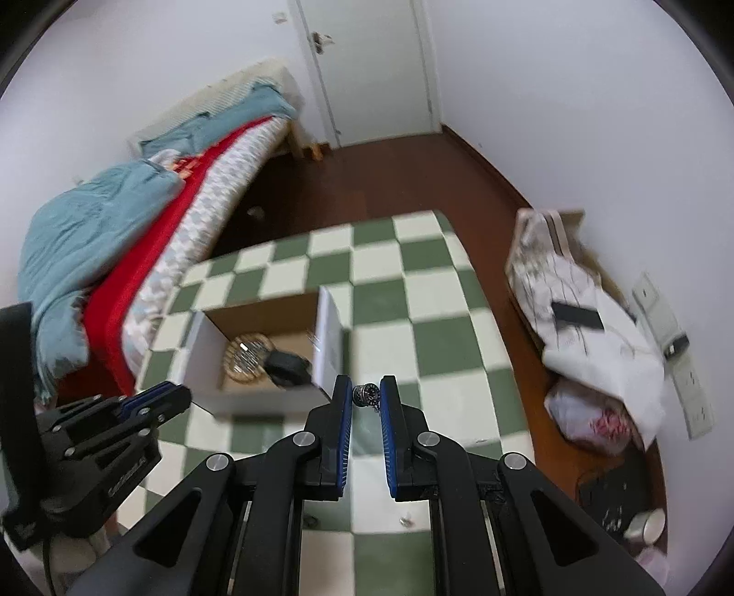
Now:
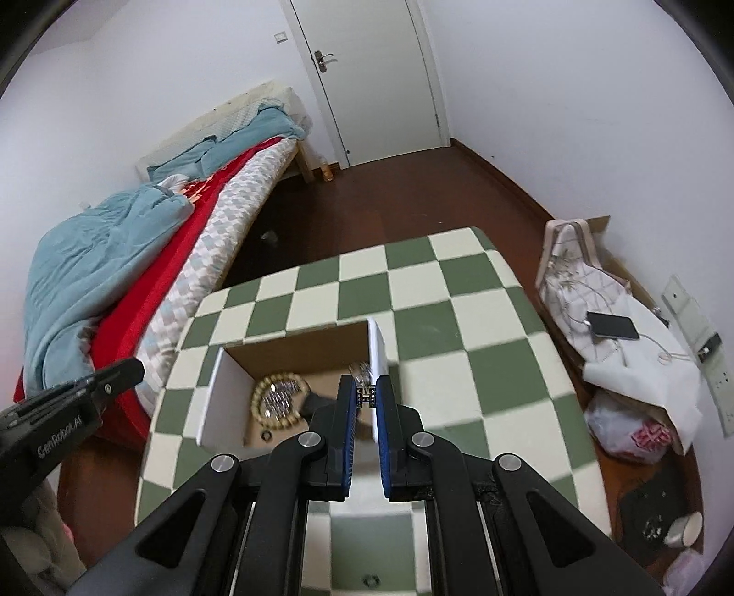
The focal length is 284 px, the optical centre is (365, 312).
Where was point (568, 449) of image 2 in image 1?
[498, 418]
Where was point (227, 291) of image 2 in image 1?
[209, 263]
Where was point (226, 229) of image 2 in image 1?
[213, 205]
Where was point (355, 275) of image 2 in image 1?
[323, 251]
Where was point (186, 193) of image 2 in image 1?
[177, 169]
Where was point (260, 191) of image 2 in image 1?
[248, 169]
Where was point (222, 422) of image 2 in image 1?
[198, 374]
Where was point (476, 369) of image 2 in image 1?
[419, 338]
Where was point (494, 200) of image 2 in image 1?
[478, 187]
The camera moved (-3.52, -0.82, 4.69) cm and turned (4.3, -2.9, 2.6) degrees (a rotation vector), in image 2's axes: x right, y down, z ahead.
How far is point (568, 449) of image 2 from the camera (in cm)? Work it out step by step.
In image 1: (498, 418)
Lens distortion: too large to triangulate
Estimated depth ≈ 19.0 cm
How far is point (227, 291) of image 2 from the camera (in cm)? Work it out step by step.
In image 1: (209, 263)
Lens distortion: too large to triangulate
Estimated depth ≈ 50.5 cm
